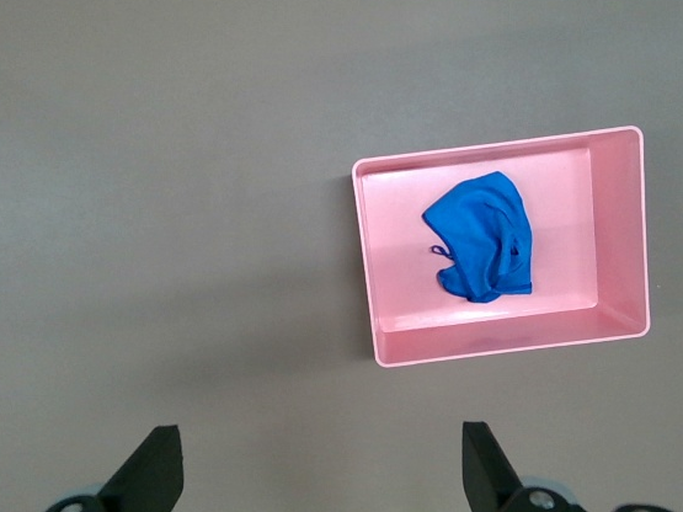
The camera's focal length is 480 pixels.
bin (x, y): (499,337)
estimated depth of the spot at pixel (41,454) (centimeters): 69.9
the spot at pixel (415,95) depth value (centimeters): 60.0
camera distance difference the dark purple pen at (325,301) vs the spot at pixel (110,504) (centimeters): No dark purple pen in this image
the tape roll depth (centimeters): Not in this picture
